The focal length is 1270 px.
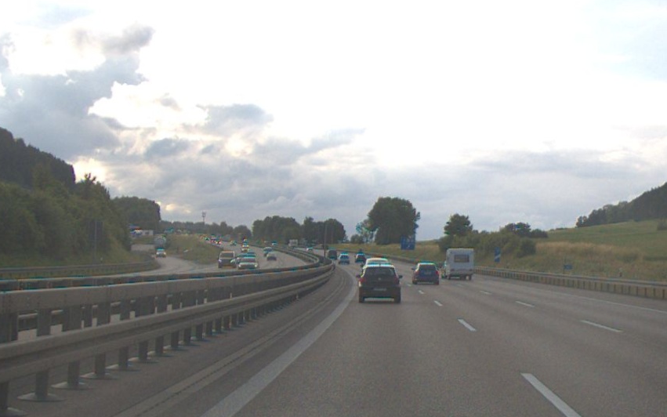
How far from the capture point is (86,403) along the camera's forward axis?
46.5 ft

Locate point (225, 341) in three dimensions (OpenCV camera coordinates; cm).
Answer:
(-221, 259, 2613)

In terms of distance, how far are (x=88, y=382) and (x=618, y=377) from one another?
25.0 ft

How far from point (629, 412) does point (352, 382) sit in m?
4.71

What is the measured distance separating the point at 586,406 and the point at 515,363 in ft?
21.8

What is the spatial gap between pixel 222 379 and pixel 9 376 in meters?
6.94

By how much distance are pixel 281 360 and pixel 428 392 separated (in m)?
5.82

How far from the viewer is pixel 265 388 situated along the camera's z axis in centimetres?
1654

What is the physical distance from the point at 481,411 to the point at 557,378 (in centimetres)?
466

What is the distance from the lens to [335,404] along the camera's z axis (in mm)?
14736

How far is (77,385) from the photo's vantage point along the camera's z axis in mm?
14997

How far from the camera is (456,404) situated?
573 inches

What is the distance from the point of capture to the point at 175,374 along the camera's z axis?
18319 mm

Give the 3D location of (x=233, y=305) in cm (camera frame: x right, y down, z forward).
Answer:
(-200, 187, 2589)

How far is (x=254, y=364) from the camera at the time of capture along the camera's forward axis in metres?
20.6

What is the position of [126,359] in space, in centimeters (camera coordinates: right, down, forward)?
(-283, 199, 1768)

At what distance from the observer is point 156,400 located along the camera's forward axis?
48.6 feet

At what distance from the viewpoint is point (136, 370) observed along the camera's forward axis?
1838cm
